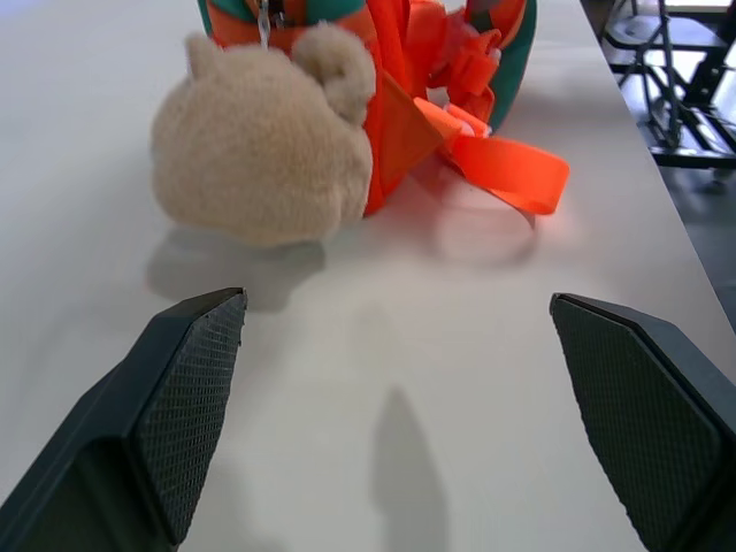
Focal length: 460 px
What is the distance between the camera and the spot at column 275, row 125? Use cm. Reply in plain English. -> Approximately 14.3 centimetres.
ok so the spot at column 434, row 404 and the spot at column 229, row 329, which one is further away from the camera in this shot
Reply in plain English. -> The spot at column 434, row 404, I'd say.
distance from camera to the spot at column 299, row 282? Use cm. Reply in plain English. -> Estimated at 21.6 centimetres.
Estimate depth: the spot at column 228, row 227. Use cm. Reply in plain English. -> Its depth is about 16.1 centimetres.
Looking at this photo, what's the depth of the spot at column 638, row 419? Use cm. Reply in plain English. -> About 7.2 centimetres.
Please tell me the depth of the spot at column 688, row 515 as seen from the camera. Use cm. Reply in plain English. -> The depth is 6.2 centimetres.
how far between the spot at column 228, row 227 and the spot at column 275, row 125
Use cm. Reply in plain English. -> 4.1 centimetres or so.
